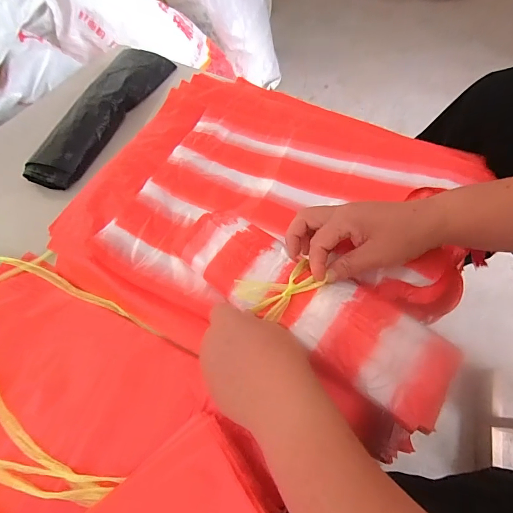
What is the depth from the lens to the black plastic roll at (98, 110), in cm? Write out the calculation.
Edges: (153, 53), (37, 184)
Physical size across the view: about 31.4 cm
Apparent size = sqrt((153 - 37)^2 + (184 - 53)^2) = 175 px
Focal length: about 340 px
Depth = focal length * physical size / apparent size = 340 * 31.4 / 175 = 61.0 cm
